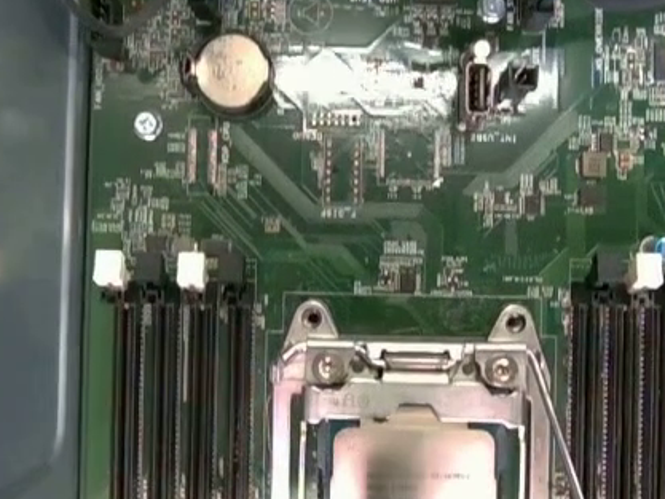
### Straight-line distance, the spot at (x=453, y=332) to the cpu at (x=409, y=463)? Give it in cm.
Approximately 3.7 cm.

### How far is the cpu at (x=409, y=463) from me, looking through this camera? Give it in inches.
6.4 in from the camera.

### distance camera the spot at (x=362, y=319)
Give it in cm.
About 17.3 cm.

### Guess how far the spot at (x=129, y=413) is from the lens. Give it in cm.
Estimated at 17.1 cm.

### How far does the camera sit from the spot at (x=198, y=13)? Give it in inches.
Depth: 6.9 in.

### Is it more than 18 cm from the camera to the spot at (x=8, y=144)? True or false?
False.

